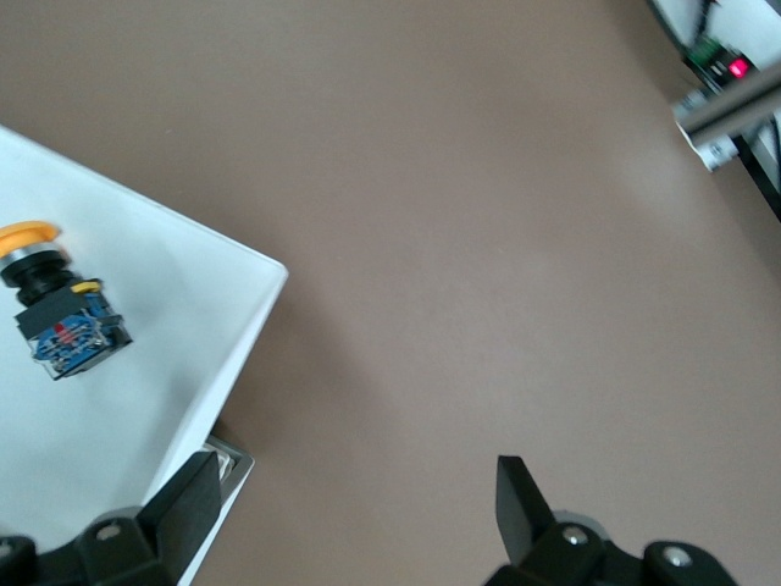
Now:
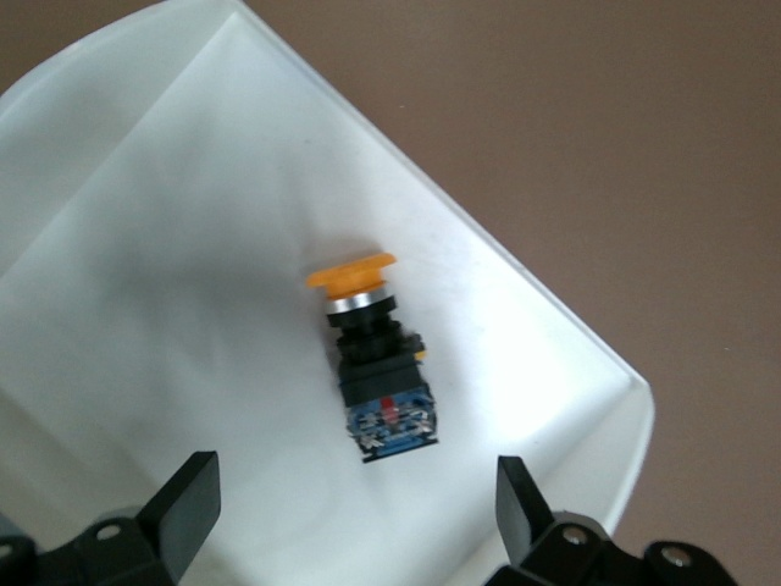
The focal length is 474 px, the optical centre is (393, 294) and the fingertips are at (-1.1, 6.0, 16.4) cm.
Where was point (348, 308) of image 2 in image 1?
[6, 264]
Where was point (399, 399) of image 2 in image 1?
[67, 323]
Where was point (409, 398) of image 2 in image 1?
[75, 320]
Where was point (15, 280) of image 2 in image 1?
out of view
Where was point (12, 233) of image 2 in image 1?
out of view
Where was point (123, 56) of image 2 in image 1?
out of view
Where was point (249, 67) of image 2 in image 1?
out of view
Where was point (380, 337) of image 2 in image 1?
[41, 281]
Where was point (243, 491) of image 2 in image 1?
out of view
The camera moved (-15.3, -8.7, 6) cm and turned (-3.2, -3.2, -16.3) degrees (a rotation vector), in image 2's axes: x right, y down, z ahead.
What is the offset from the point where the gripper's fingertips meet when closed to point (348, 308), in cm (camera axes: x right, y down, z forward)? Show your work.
Same point in image 1: (6, 264)
Lens distortion: small
Corrected for the turn = (6, 264) rotated by (3.2, 3.2, 16.3) degrees = (70, 139)
Disparity in x = 70 - 348 = -278 px
Pixels from centre = 70 - 393 = -323 px
Depth = (focal length * move right - pixels from centre * move ahead) / disparity = (474 * (-15.3) - (-323) * 6) / (-278) = (-7252.2 - (-1938)) / (-278) = -5314.2 / (-278) = 19.1 cm
Right of the camera = (x - centre x) * depth / focal length = (348 - 393) * 19.1 / 474 = -1.8 cm
Down from the camera = (y - centre y) * depth / focal length = (308 - 294) * 19.1 / 474 = 0.6 cm
Offset = (right, down, depth) - fingertips = (-1.8, 0.6, 19.1) - (-1.1, 6.0, 16.4) = (-0.7, -5.4, 2.7) cm
Is that point where the fingertips would close? no
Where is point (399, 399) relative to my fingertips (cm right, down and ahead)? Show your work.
Same point in image 1: (67, 323)
Lens distortion: small
Corrected for the turn = (67, 323) rotated by (3.2, 3.2, 16.3) degrees = (112, 210)
Disparity in x = 112 - 399 = -287 px
Pixels from centre = 112 - 393 = -281 px
Depth = (focal length * move right - pixels from centre * move ahead) / disparity = (474 * (-15.3) - (-281) * 6) / (-287) = (-7252.2 - (-1686)) / (-287) = -5566.2 / (-287) = 19.4 cm
Right of the camera = (x - centre x) * depth / focal length = (399 - 393) * 19.4 / 474 = 0.2 cm
Down from the camera = (y - centre y) * depth / focal length = (399 - 294) * 19.4 / 474 = 4.3 cm
Offset = (right, down, depth) - fingertips = (0.2, 4.3, 19.4) - (-1.1, 6.0, 16.4) = (1.3, -1.7, 3.0) cm
Is that point where the fingertips would close? no
